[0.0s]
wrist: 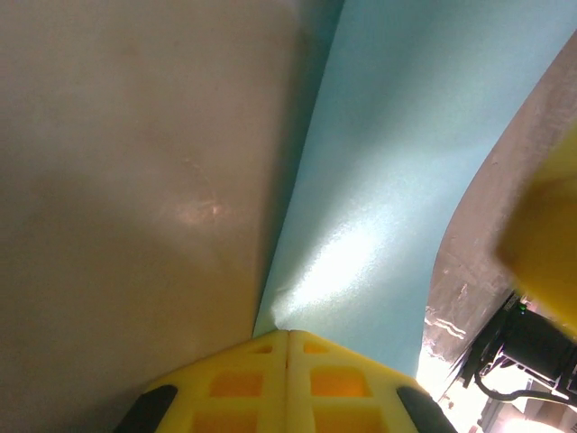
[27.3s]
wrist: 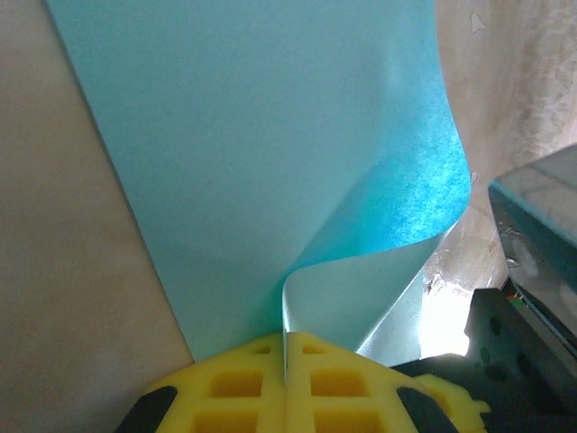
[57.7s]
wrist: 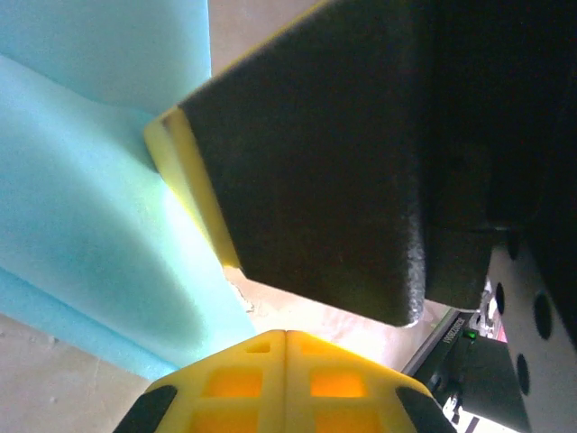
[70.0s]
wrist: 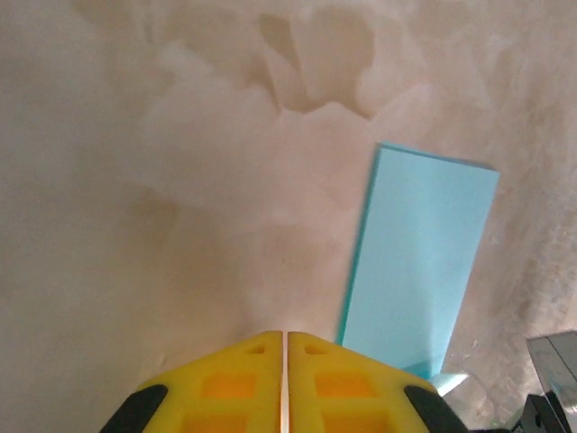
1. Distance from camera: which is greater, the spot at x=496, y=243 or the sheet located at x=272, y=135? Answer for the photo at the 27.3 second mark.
the spot at x=496, y=243
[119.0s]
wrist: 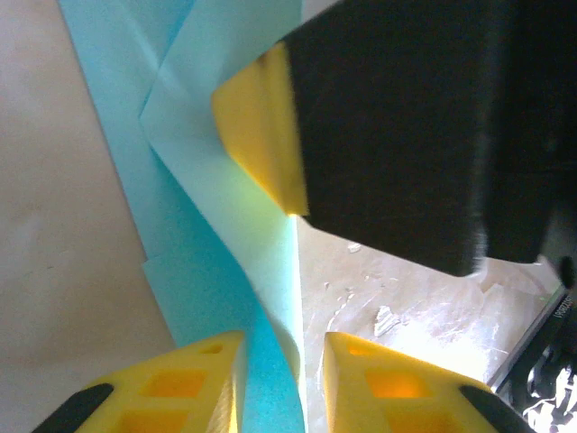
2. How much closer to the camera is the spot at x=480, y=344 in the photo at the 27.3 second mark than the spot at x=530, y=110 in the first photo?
5.2 cm
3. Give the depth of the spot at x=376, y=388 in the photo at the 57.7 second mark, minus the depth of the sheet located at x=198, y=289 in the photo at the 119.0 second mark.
-3.9 cm
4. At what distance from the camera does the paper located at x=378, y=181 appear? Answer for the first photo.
approximately 9.6 cm
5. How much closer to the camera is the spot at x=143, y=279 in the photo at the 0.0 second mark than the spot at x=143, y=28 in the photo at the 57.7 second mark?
2.8 cm
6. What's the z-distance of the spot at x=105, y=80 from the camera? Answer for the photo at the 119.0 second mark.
approximately 8.3 cm
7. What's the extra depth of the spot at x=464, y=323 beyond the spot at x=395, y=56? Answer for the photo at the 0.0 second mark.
approximately 19.1 cm
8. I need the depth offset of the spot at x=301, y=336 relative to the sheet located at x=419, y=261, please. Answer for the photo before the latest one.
approximately -6.4 cm
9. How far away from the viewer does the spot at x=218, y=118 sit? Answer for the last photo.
approximately 9.3 cm
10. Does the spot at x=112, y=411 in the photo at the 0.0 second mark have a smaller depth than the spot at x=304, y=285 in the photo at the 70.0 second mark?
yep
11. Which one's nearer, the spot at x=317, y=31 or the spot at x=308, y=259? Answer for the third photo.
the spot at x=317, y=31
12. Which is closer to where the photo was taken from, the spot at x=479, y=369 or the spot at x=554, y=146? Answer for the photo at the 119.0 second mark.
the spot at x=554, y=146
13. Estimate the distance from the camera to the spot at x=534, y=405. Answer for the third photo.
approximately 4.9 cm
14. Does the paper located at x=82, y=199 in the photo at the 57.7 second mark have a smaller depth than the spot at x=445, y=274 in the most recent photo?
yep
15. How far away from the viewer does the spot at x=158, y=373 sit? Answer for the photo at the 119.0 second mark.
approximately 7.1 cm
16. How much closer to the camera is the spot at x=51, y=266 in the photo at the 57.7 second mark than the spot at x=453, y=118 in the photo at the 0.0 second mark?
4.2 cm
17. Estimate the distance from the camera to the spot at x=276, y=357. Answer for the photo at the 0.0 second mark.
approximately 7.5 cm
